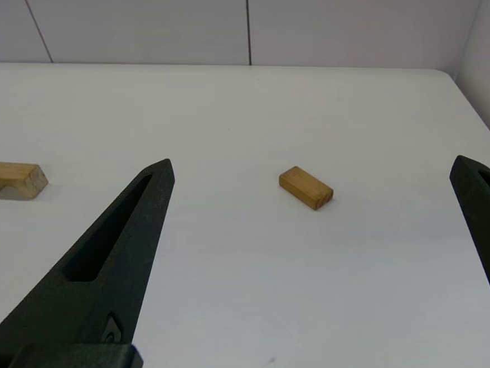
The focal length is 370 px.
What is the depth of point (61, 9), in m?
0.608
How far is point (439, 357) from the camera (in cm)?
28.1
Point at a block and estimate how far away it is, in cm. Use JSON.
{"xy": [300, 184], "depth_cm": 40.2}
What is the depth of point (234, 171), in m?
0.446
